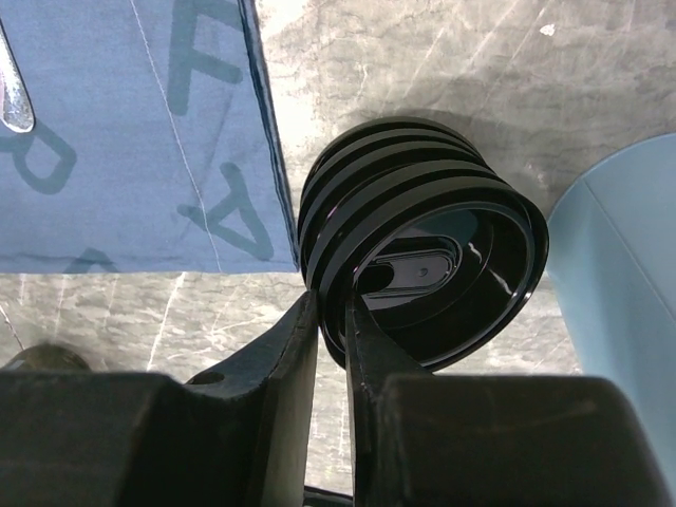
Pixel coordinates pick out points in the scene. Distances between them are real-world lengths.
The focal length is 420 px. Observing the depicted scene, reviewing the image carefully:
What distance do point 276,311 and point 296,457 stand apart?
18.8cm

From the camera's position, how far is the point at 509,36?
162 millimetres

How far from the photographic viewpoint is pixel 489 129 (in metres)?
0.184

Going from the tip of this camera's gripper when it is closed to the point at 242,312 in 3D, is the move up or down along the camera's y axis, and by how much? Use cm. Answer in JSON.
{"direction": "down", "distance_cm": 2.3}

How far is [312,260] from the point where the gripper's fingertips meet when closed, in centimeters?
1.7

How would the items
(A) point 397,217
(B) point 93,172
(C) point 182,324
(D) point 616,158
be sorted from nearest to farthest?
(A) point 397,217
(D) point 616,158
(B) point 93,172
(C) point 182,324

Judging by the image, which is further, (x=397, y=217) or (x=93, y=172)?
(x=93, y=172)

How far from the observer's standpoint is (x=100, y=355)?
1.133ft

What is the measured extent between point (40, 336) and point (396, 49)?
361 millimetres

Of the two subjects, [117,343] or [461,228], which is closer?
[461,228]

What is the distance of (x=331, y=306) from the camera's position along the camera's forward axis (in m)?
0.140

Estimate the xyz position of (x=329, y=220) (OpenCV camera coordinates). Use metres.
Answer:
(-0.006, -0.011, 0.149)

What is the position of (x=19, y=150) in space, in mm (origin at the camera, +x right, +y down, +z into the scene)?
(-182, -56, 229)

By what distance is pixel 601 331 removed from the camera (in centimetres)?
15.0

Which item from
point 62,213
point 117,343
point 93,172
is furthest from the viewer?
point 117,343

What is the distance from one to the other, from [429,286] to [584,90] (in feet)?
0.338

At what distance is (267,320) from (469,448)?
264mm

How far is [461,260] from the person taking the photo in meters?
0.171

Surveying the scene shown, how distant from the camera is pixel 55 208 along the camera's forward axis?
250 mm

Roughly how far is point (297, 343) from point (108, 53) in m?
0.174

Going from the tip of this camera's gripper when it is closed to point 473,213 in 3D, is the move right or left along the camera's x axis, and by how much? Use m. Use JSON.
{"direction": "right", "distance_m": 0.053}

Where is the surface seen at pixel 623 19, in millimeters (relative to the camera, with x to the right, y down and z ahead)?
(104, -86, 153)

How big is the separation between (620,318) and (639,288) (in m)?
0.012

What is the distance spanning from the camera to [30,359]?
329mm

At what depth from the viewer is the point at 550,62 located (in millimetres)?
165

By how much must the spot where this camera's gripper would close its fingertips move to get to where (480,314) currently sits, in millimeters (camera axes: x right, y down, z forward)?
(62, 8, 25)

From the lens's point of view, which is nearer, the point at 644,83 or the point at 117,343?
the point at 644,83
